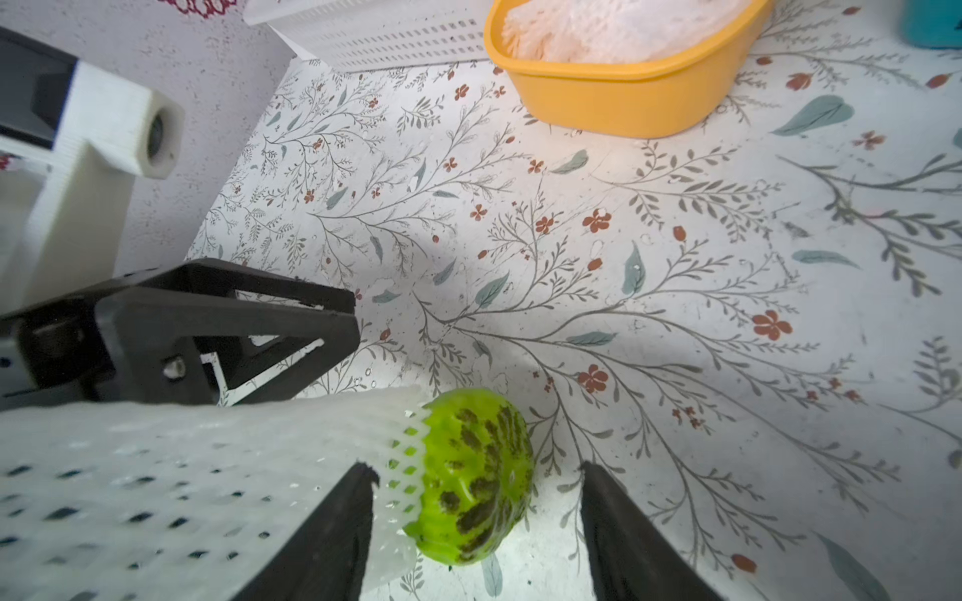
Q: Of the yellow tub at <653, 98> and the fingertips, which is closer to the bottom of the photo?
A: The fingertips are closer to the bottom edge than the yellow tub at <653, 98>.
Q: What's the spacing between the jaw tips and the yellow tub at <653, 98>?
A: Looks like 8 in.
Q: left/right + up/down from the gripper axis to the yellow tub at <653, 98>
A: Move 4 in to the right and 4 in up.
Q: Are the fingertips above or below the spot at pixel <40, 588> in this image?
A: The fingertips appear above the spot at pixel <40, 588> in the image.
